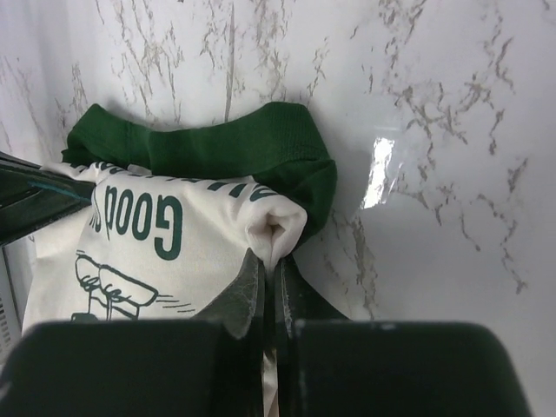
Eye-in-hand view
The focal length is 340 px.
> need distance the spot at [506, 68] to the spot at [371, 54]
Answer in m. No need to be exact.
Between the spot at [506, 68] and the spot at [371, 54], the distance is 0.04 m.
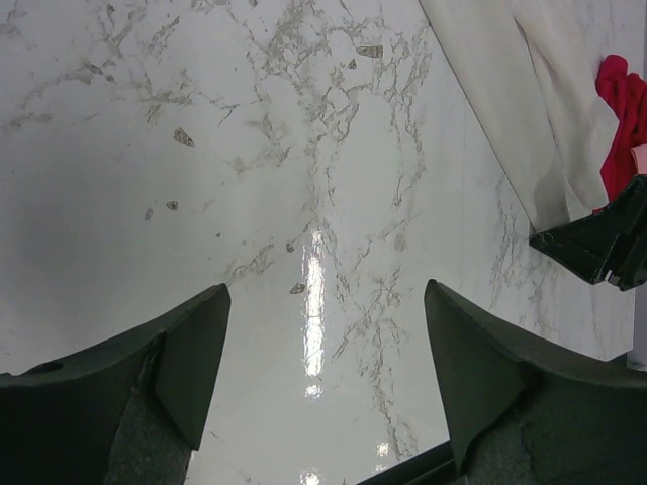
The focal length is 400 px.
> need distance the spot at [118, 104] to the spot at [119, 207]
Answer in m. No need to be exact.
Between the spot at [118, 104] and the spot at [119, 207], the distance is 0.05 m.
